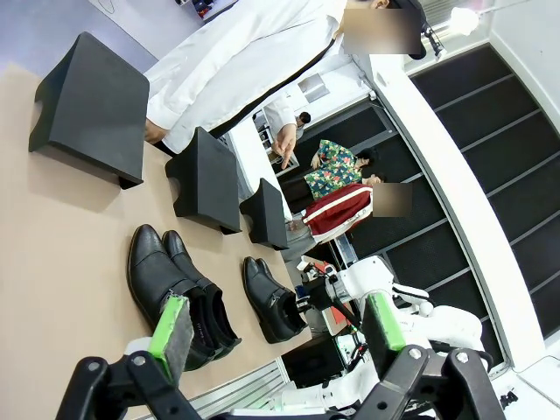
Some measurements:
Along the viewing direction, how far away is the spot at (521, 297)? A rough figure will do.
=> Around 3.37 metres
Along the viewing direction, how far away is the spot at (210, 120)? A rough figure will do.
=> Around 0.90 metres
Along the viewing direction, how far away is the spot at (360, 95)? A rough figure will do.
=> Around 4.97 metres
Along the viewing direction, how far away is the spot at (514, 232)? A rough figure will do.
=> Around 3.63 metres
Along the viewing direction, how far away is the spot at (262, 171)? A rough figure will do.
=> Around 1.72 metres
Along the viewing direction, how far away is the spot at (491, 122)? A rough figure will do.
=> Around 4.00 metres
